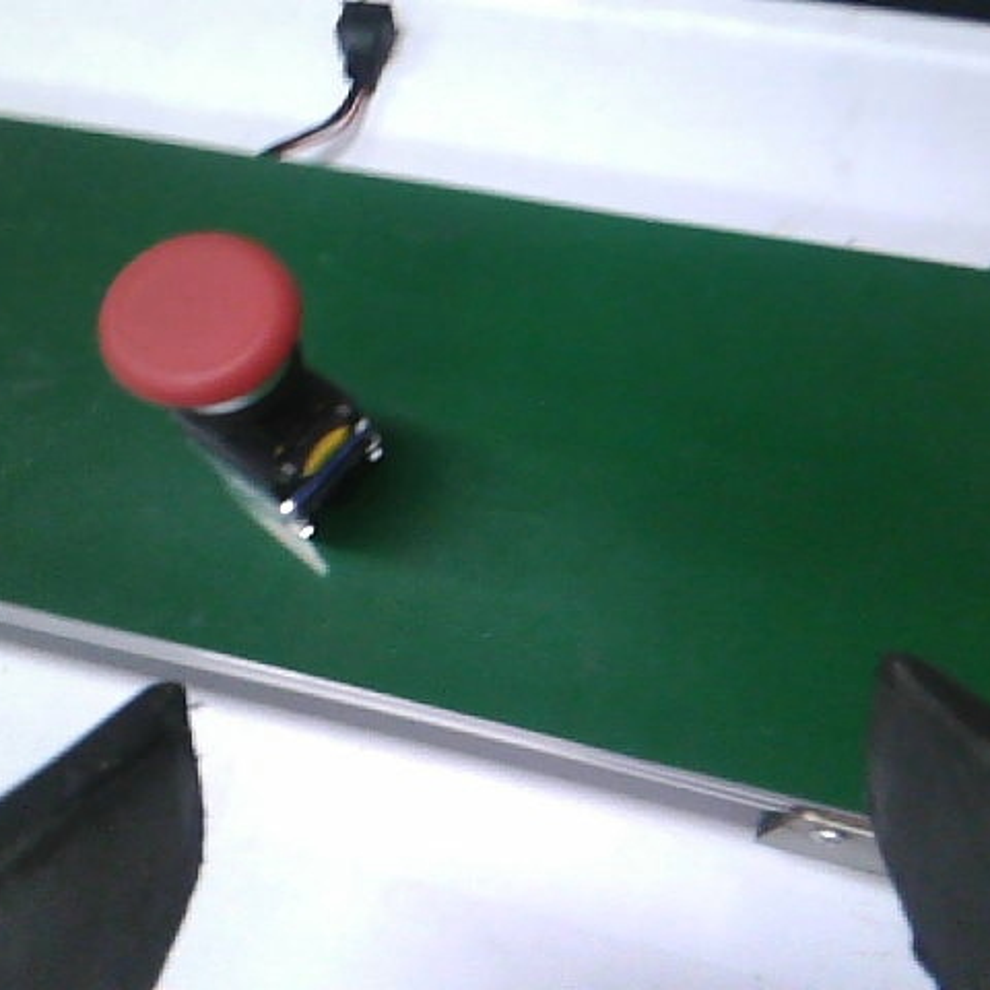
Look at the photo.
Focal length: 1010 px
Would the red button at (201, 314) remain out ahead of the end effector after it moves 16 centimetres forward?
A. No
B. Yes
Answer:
A. No
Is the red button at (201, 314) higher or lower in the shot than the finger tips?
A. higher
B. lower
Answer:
A. higher
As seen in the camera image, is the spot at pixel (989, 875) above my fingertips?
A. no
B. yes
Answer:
A. no
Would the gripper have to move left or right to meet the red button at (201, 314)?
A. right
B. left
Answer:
B. left
